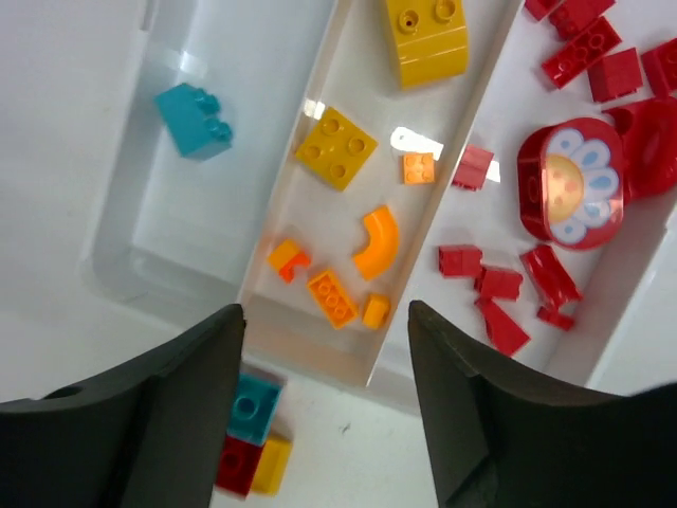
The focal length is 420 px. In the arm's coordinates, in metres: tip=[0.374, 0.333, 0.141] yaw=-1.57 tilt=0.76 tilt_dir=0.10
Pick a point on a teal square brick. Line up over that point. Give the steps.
Teal square brick: at (257, 397)
Going straight down, the gripper lands at: (347, 270)
Offset right in the image ≈ -0.049 m
Offset up in the image ≈ -0.068 m
Image right, in the arm's axes = (cos(yaw), sin(yaw)) = (cos(-1.57), sin(-1.57)) = (0.001, -1.000)
Image up, in the arm's axes = (-sin(yaw), cos(yaw)) = (1.000, 0.001)
Move = offset right × image right + offset up × image up = -0.049 × (0.001, -1.000) + (-0.068) × (1.000, 0.001) = (-0.068, 0.049) m
Goal = tip + move = (0.374, 0.333) + (-0.068, 0.049) = (0.306, 0.382) m
Length of the move = √((-0.068)² + 0.049²) = 0.084 m
Lined up before the move (within 0.02 m)? 0.084 ≥ 0.02, so no
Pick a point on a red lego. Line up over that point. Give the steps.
Red lego: at (598, 39)
Going straight down, the gripper lands at: (347, 270)
Offset right in the image ≈ 0.124 m
Offset up in the image ≈ 0.116 m
Image right, in the arm's axes = (cos(yaw), sin(yaw)) = (cos(-1.57), sin(-1.57)) = (0.001, -1.000)
Image up, in the arm's axes = (-sin(yaw), cos(yaw)) = (1.000, 0.001)
Move = offset right × image right + offset up × image up = 0.124 × (0.001, -1.000) + 0.116 × (1.000, 0.001) = (0.116, -0.124) m
Goal = tip + move = (0.374, 0.333) + (0.116, -0.124) = (0.490, 0.209) m
Length of the move = √(0.116² + (-0.124)²) = 0.170 m
Lined up before the move (within 0.02 m)? 0.170 ≥ 0.02, so no
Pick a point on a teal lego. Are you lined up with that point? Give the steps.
Teal lego: at (188, 110)
Going straight down, the gripper lands at: (347, 270)
Offset right in the image ≈ -0.073 m
Offset up in the image ≈ 0.084 m
Image right, in the arm's axes = (cos(yaw), sin(yaw)) = (cos(-1.57), sin(-1.57)) = (0.001, -1.000)
Image up, in the arm's axes = (-sin(yaw), cos(yaw)) = (1.000, 0.001)
Move = offset right × image right + offset up × image up = -0.073 × (0.001, -1.000) + 0.084 × (1.000, 0.001) = (0.084, 0.073) m
Goal = tip + move = (0.374, 0.333) + (0.084, 0.073) = (0.458, 0.406) m
Length of the move = √(0.084² + 0.073²) = 0.111 m
Lined up (within 0.02 m)? 0.111 ≥ 0.02, so no
